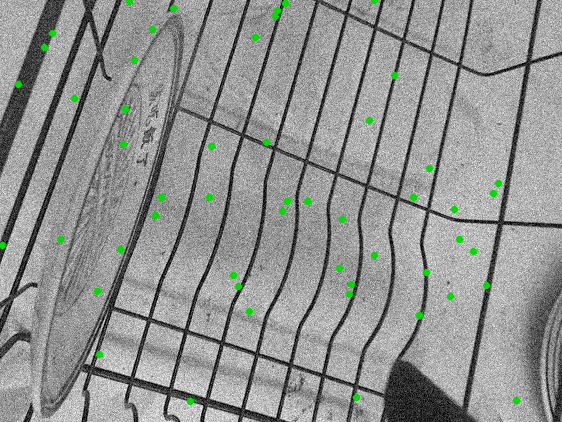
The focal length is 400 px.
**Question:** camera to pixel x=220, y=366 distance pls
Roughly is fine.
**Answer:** About 30 centimeters.

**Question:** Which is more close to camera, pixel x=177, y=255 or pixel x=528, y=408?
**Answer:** Pixel x=177, y=255.

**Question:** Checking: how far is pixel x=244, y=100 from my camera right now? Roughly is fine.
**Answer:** About 31 centimeters.

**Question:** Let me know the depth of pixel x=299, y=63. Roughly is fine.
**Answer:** About 32 centimeters.

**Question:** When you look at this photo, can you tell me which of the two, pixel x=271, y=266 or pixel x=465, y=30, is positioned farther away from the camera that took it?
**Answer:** Pixel x=465, y=30.

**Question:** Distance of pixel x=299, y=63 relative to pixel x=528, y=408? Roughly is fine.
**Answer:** About 34 centimeters.

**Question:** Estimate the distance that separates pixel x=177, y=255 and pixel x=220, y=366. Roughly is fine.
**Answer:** About 8 centimeters.

